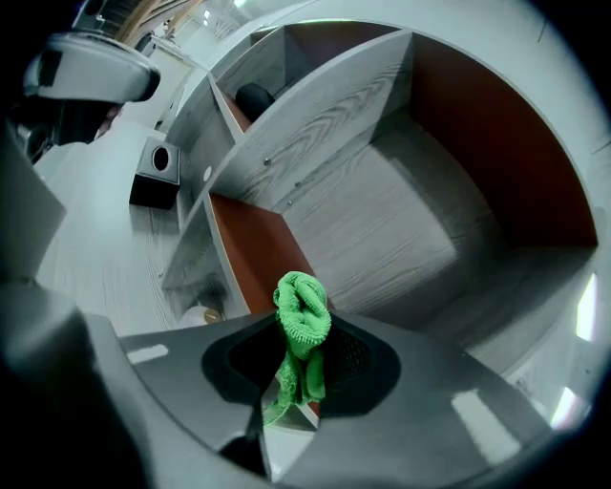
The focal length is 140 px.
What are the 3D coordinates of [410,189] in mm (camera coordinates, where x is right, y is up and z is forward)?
(139, 67, 159)

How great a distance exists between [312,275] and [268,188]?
13.5 centimetres

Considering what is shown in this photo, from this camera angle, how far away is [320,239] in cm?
21.4

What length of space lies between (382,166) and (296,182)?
0.125 meters

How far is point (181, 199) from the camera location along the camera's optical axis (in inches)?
15.10

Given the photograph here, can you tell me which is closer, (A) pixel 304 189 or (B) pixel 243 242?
(B) pixel 243 242

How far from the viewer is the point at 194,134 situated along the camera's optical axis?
17.02 inches

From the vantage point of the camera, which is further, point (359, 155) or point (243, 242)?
point (359, 155)

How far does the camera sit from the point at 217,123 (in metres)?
0.382

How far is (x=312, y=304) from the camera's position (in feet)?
0.255

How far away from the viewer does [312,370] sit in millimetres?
65

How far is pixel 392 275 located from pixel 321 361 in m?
0.145

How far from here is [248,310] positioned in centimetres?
9.6

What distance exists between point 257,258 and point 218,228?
4.6cm

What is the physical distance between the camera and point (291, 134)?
12.2 cm

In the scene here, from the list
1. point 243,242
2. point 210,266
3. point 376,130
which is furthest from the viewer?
point 210,266

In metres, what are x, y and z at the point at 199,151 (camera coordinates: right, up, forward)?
(-0.404, 0.338, 0.422)

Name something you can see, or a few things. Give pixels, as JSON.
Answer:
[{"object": "green cloth", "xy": [303, 326]}]
